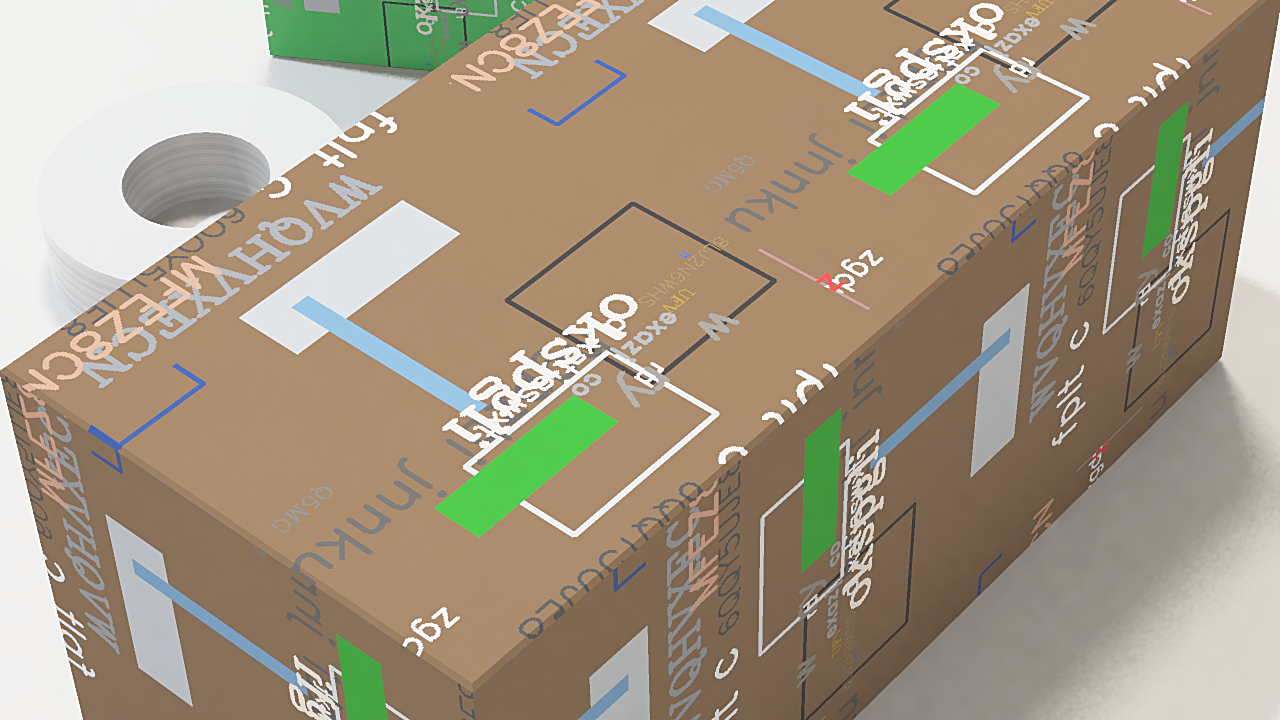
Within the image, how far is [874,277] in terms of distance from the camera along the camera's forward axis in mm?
471

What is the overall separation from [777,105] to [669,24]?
0.100ft

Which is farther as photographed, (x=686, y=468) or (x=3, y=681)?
(x=3, y=681)

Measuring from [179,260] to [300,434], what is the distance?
0.048 metres

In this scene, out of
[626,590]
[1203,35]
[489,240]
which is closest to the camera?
[626,590]

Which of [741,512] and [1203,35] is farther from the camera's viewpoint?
[1203,35]

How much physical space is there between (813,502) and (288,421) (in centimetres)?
8.8

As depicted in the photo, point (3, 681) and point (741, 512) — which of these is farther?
point (3, 681)

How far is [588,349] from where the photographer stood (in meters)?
0.460

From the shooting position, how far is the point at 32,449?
1.537ft

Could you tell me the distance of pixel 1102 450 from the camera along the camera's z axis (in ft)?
1.853

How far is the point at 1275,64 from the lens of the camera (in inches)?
26.25

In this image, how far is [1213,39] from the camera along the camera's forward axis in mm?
516

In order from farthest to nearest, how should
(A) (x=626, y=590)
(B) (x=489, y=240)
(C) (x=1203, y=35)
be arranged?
1. (C) (x=1203, y=35)
2. (B) (x=489, y=240)
3. (A) (x=626, y=590)

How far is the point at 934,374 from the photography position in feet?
1.592

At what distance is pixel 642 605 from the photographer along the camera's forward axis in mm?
439

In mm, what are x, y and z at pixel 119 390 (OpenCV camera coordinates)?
(-83, 5, 455)

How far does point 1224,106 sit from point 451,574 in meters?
0.191

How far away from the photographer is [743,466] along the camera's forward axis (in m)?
0.445

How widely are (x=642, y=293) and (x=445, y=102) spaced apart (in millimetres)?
62

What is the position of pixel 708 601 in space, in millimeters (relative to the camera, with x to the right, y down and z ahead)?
(11, 39, 457)

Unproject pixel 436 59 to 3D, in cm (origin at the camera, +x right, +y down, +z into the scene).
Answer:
(-4.8, -7.0, 66.7)

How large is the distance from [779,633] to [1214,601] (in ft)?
0.352
